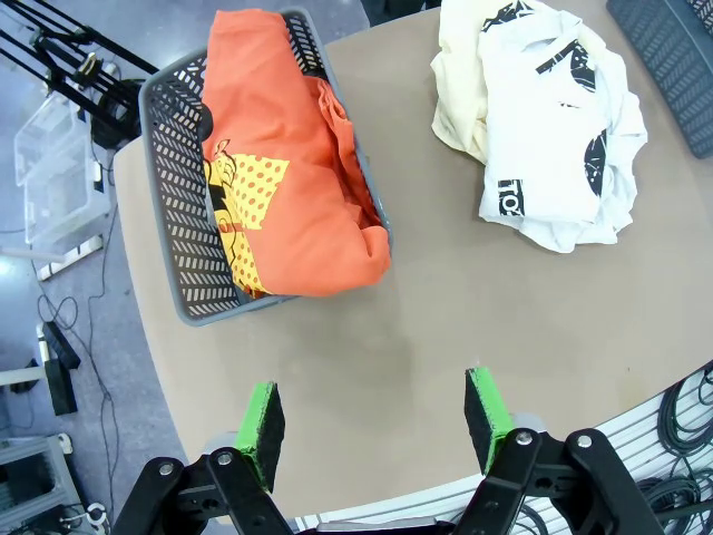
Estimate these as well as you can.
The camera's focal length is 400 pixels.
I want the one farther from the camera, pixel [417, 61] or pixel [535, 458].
pixel [417, 61]
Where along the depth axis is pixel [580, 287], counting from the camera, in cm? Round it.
approximately 43 cm
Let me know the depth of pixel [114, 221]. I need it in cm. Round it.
approximately 157 cm
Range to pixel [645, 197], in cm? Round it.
approximately 41 cm
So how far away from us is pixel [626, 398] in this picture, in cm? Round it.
approximately 40 cm
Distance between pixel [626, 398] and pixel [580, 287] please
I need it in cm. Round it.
approximately 16 cm
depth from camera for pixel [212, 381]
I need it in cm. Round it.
approximately 50 cm
